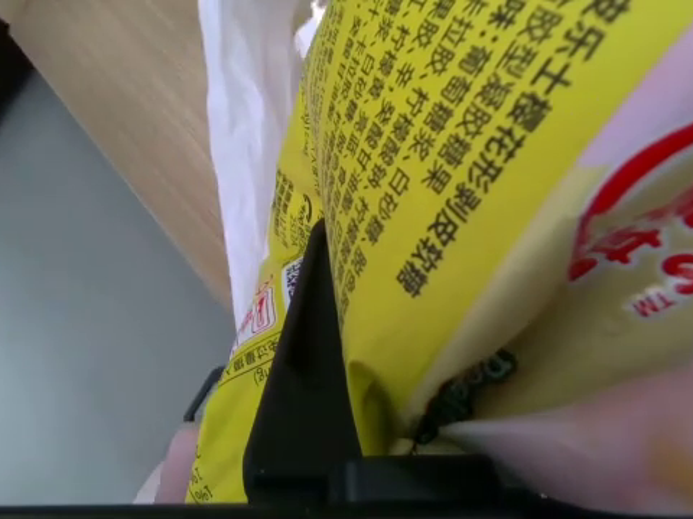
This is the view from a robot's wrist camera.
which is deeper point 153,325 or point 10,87 point 10,87
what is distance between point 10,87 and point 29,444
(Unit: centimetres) 100.8
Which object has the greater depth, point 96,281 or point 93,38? point 96,281
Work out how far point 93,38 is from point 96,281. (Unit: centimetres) 87.4
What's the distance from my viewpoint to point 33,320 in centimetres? 121.2
